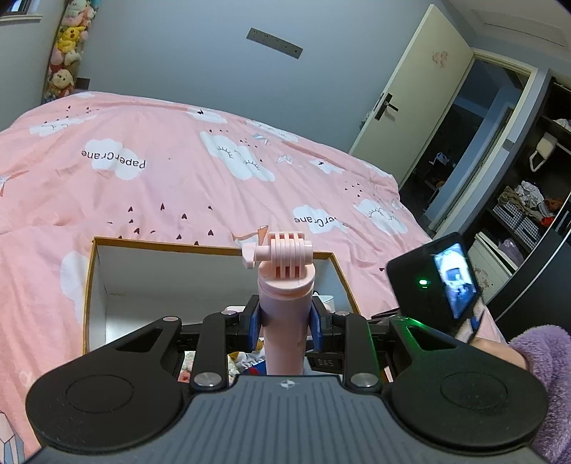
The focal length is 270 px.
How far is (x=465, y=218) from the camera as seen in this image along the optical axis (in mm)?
1839

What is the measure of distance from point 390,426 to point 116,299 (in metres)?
0.35

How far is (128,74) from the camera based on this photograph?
4.522 ft

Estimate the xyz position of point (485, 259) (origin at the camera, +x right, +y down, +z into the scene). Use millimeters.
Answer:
(1597, 164, 1706)

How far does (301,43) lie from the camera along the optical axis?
5.199 feet

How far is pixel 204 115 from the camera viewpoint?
928mm

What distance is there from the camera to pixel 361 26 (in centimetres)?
151.6

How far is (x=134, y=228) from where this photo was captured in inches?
14.97

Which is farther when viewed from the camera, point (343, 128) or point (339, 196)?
point (343, 128)

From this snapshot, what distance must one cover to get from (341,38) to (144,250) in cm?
211.8

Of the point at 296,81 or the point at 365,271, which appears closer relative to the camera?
the point at 365,271

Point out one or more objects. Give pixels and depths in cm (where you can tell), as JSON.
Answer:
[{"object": "purple sleeve", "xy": [535, 353]}, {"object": "open door", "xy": [410, 107], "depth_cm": 196.8}, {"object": "pink cloud-print cover", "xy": [178, 171], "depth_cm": 55.1}, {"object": "pink camera-mount handle", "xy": [284, 286], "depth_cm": 11.1}, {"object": "open orange-rimmed box", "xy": [214, 251], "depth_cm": 28.6}]

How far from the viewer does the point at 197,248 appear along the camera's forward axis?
0.28 meters

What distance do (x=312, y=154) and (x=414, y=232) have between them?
1.895ft

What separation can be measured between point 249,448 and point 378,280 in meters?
0.51

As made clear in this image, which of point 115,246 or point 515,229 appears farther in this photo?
point 515,229

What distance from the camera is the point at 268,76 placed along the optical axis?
5.595ft

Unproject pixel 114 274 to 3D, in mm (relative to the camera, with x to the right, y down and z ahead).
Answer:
(-203, 42, 264)
